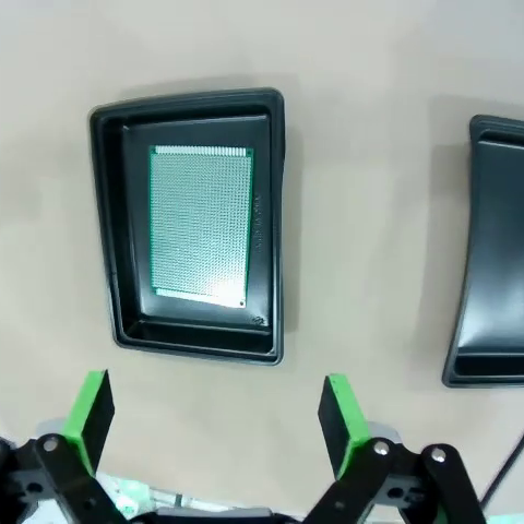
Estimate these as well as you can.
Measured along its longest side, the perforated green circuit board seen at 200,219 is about 12.0 cm.
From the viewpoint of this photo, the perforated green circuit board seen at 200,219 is 29.2 cm away.
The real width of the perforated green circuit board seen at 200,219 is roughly 7.8 cm.
